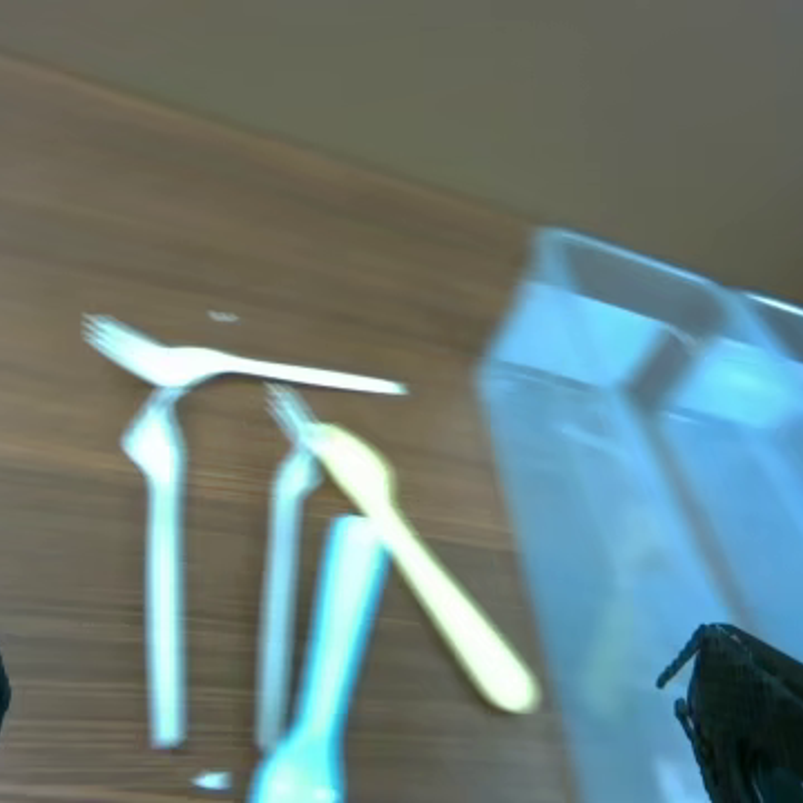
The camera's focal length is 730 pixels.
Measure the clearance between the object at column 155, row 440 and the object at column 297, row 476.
Around 1in

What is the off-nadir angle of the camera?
Around 53°

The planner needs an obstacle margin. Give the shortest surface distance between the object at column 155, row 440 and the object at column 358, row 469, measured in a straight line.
Around 2in

